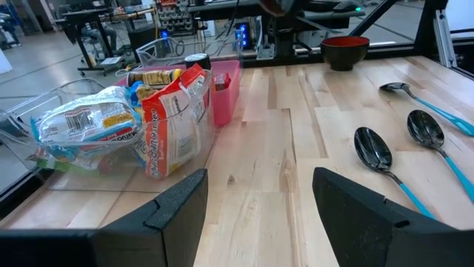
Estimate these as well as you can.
[INFO] lateral move to align with the spoon @ (374, 154): 156 mm to the right
[INFO] the spoon @ (374, 154) depth (from camera): 294 mm
